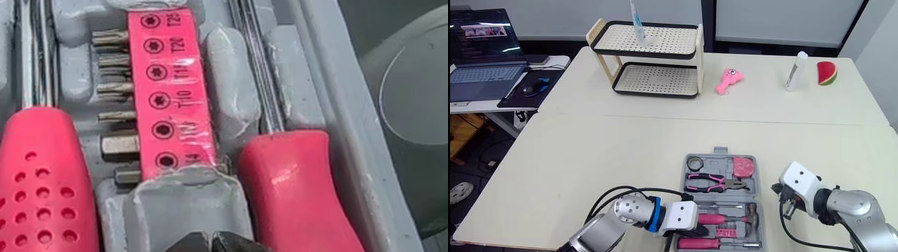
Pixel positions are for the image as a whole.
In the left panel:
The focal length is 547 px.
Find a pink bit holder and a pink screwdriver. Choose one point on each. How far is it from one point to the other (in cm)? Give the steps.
Pink bit holder: pixel (165, 86), depth ~ 12.0 cm
Pink screwdriver: pixel (302, 211), depth ~ 10.5 cm
Gap in the image plane ~ 3.8 cm
Depth gap = 12.0 - 10.5 = 1.5 cm
Total distance = sqrt(gap in the image plane**2 + depth gap**2) = sqrt(3.8**2 + 1.5**2) = 4.1 cm
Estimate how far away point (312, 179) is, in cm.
10.7
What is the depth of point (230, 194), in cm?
10.8
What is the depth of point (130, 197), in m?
0.107
